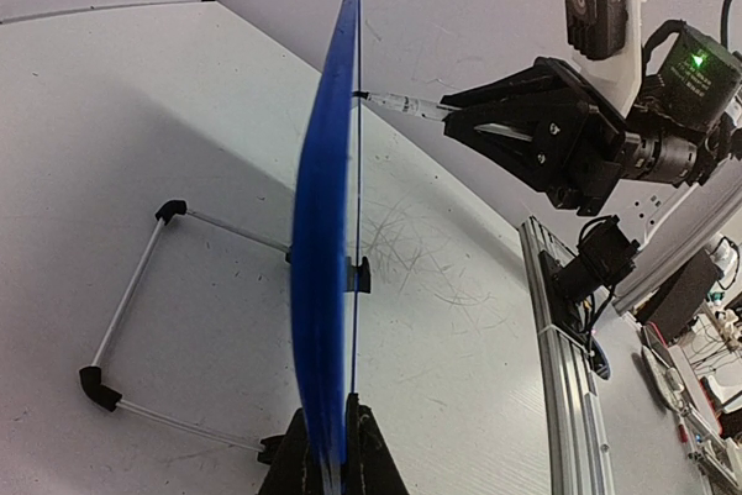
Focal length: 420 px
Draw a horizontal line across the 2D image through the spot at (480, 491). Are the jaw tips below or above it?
above

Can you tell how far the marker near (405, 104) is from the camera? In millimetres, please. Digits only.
232

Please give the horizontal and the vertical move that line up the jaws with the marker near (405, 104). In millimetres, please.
right 38; up 40

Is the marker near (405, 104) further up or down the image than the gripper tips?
up

